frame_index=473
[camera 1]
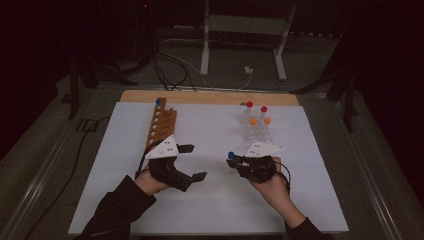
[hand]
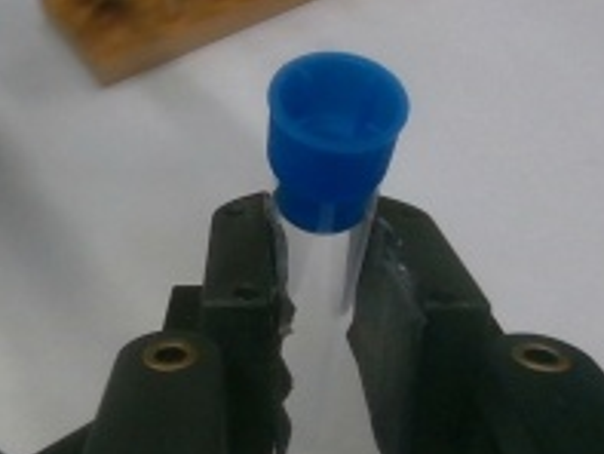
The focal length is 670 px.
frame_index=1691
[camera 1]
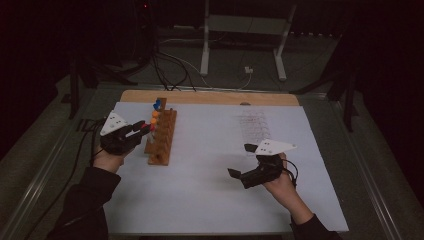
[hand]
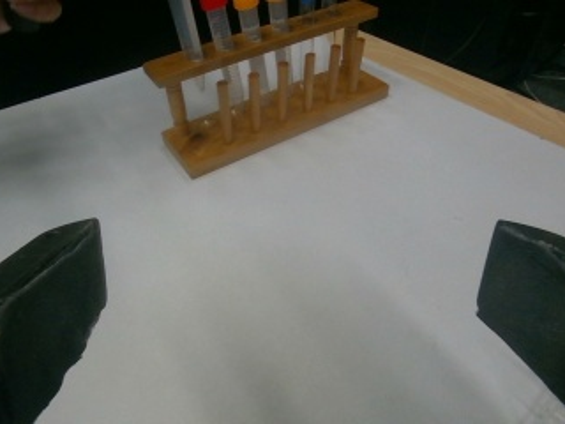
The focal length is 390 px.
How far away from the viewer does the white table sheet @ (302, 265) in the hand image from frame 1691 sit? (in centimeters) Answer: about 27.6cm
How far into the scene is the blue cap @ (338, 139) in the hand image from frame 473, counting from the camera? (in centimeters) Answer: about 7.0cm
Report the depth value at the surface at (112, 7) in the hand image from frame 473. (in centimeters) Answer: about 31.9cm
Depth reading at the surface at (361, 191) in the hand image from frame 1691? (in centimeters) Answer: about 32.9cm
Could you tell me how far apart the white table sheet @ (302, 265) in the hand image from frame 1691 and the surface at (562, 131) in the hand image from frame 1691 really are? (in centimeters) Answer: about 33.3cm
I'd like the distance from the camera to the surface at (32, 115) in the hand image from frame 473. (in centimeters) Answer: about 29.3cm
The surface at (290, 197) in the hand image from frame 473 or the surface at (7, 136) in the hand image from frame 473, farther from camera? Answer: the surface at (7, 136) in the hand image from frame 473
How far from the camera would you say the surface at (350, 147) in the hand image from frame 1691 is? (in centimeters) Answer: about 37.1cm
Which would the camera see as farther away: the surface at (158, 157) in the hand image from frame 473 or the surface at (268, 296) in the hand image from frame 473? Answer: the surface at (158, 157) in the hand image from frame 473
